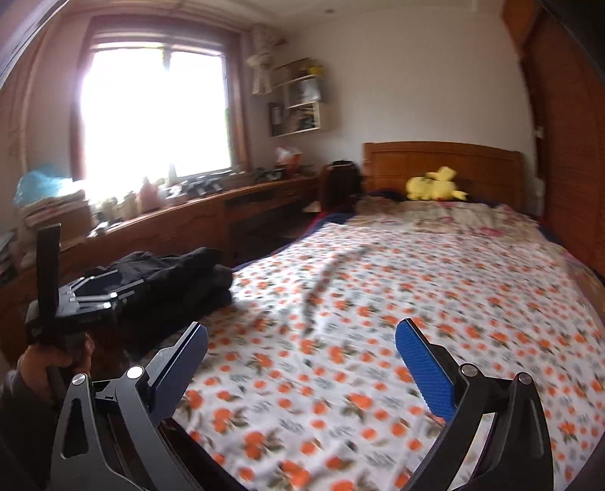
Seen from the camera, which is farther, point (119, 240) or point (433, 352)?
point (119, 240)

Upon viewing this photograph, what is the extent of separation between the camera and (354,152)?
209.6 cm

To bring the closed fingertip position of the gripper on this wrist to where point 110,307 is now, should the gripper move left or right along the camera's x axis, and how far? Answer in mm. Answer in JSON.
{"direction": "left", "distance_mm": 176}

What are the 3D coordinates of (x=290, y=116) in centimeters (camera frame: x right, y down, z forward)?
(-13.5, -145.0, 209.6)

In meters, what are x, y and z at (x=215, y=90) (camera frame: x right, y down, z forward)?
(-0.851, -1.621, 1.713)

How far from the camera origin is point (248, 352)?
1.481 ft

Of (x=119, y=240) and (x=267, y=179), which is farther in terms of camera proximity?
(x=267, y=179)

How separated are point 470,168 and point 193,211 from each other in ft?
6.886

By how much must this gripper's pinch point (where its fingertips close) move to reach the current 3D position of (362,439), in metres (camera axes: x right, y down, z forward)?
(0.082, 0.222, 0.116)

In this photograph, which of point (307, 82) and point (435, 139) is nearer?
point (435, 139)

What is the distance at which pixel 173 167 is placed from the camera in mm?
1536

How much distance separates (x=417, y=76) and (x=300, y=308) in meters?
2.244

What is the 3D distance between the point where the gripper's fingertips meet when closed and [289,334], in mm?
413

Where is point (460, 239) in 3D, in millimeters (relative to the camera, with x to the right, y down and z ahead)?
(759, -82, 933)

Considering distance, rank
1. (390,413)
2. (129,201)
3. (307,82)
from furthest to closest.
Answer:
(307,82)
(129,201)
(390,413)

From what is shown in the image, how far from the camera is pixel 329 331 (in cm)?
50.2

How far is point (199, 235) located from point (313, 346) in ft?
3.525

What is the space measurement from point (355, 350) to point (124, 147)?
1848 millimetres

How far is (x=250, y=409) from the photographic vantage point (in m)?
0.306

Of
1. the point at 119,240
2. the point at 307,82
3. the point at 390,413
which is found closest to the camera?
the point at 390,413

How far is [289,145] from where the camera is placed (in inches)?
95.95

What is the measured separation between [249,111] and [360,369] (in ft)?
7.731

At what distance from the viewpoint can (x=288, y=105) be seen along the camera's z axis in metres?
2.042

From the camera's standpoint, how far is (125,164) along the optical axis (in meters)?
1.193

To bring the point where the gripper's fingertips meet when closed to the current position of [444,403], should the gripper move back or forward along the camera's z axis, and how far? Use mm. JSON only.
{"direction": "back", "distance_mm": 69}

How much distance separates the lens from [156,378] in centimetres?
6.5

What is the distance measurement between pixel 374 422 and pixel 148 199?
5.052 feet
